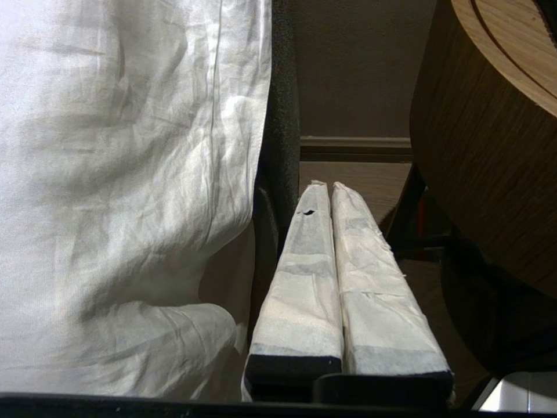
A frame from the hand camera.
3D dist pixel (x=227, y=22) to pixel (x=149, y=103): 9 centimeters.
pixel (x=112, y=236)–pixel (x=545, y=33) distance: 30 centimeters.
camera range to pixel (x=227, y=22): 26 centimeters.
